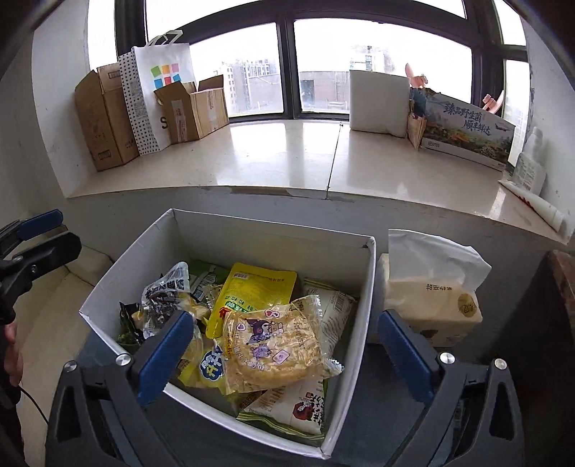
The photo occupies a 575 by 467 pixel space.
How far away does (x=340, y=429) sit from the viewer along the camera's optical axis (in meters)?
0.096

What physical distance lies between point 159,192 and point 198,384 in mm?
331

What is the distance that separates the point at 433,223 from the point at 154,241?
39.7 centimetres

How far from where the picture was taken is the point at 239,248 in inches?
11.71

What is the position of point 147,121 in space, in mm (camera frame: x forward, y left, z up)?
(523, 433, 405)

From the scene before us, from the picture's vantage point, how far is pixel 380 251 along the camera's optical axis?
0.306 m

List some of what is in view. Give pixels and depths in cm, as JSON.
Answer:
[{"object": "tissue pack", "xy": [431, 295], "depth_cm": 19.9}, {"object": "white-and-green packet", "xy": [288, 410], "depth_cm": 14.4}]

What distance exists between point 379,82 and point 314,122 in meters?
0.263

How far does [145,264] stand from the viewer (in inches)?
10.60

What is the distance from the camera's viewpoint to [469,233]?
0.240 metres

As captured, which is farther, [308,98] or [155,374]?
[308,98]

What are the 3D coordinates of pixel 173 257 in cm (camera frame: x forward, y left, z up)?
(32.5, 17.6, -1.4)

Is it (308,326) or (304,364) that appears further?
(308,326)

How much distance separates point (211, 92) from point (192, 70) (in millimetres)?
221

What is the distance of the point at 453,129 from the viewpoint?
0.362 metres

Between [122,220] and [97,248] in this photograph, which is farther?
[97,248]

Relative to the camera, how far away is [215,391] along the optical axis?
0.209 meters

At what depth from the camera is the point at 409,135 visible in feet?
1.518
